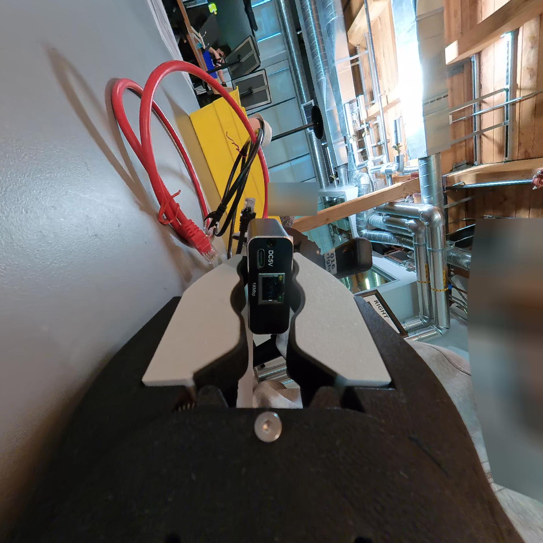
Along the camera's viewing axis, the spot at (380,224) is 3.747 meters out.
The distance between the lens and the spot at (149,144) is 0.146 meters.
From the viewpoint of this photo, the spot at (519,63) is 2.100 meters away.
